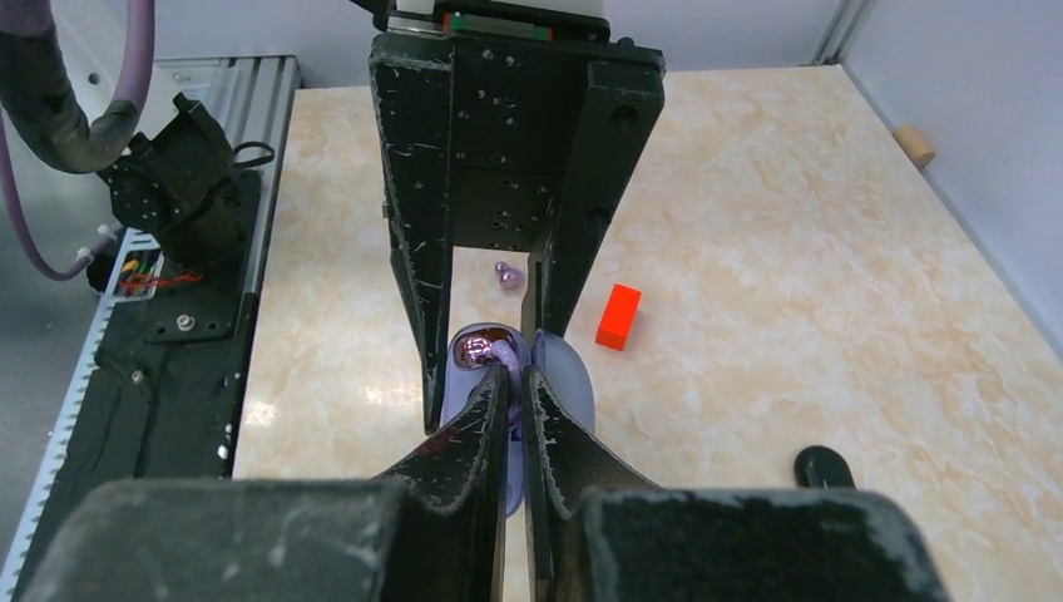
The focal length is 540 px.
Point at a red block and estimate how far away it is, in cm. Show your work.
Position in the image: (614, 329)
Endpoints: (608, 347), (628, 287)
Span in pixels = √((628 - 608)² + (347 - 287)²) = 63 px
Actual span ≈ 5.5 cm
Depth = focal length · actual span / span in pixels = 540 · 5.5 / 63 = 47.1 cm
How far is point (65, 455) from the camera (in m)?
0.39
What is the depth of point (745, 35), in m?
0.74
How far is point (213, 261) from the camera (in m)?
0.48
